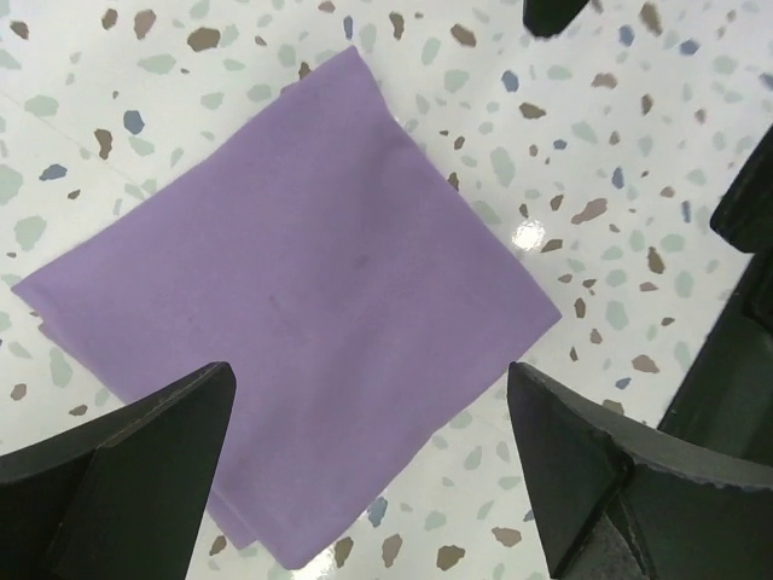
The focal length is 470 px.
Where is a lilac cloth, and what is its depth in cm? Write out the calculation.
Position in the image: (312, 259)
Edge pixels: (187, 174), (409, 460)
Apparent size = √((409 - 187)² + (460 - 174)²) = 362 px
Actual size ≈ 23.2 cm
Distance = focal length · actual size / apparent size = 470 · 23.2 / 362 = 30.1 cm
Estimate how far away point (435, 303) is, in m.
0.312
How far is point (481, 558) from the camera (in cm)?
30.6
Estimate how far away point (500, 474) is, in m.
0.311
